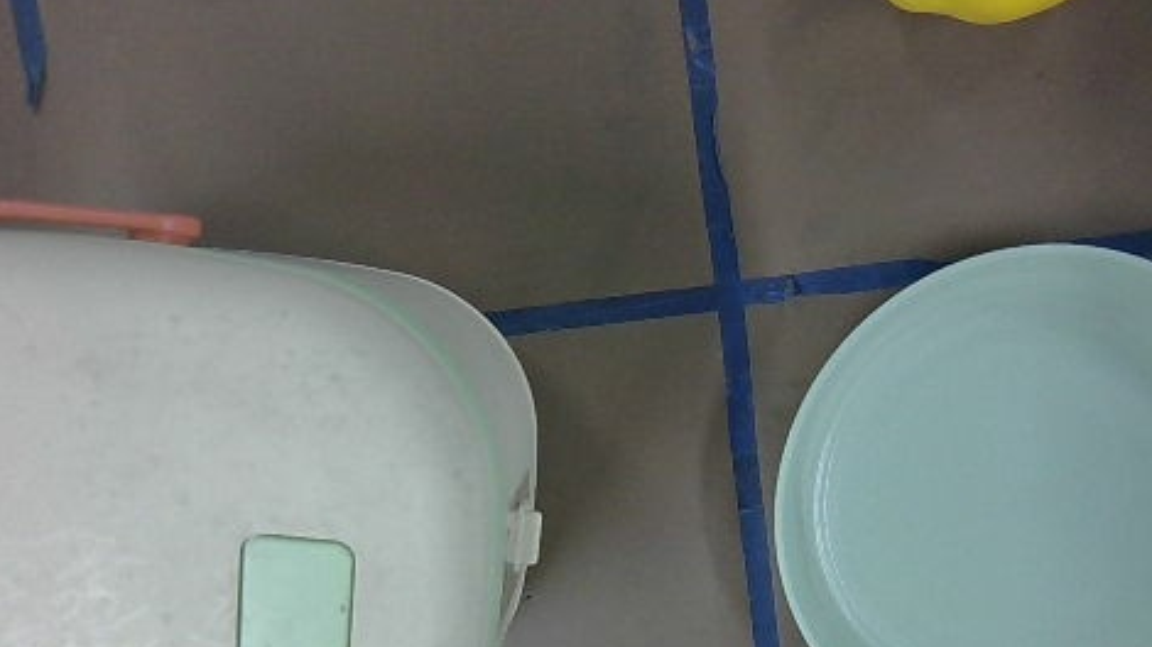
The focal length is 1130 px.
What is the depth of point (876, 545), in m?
0.443
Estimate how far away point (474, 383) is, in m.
0.311
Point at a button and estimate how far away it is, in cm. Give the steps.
Location: (295, 586)
Opposite edges: (239, 625), (349, 631)
Apparent size = sqrt((349 - 239)^2 + (631 - 625)^2) = 110 px
Actual size: about 2.5 cm
Distance from the camera = focal length * actual size / apparent size = 1130 * 2.5 / 110 = 25.7 cm
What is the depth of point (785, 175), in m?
0.428
